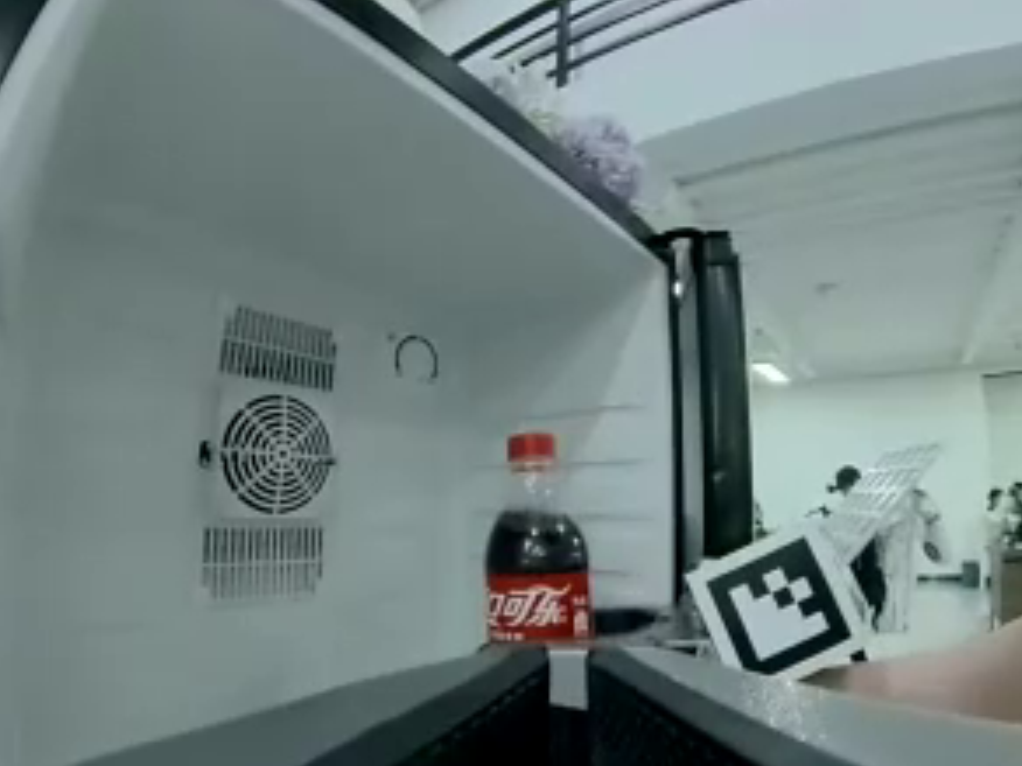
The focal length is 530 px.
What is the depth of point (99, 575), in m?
0.235
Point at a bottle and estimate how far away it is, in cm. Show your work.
Position in the image: (537, 557)
Endpoints: (491, 536), (582, 536)
Apparent span = 582 - 491 = 91 px
Actual span: about 5.2 cm
Depth = focal length * actual span / apparent span = 530 * 5.2 / 91 = 30.3 cm
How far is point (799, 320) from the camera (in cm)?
439.9
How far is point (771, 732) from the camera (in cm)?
7.0
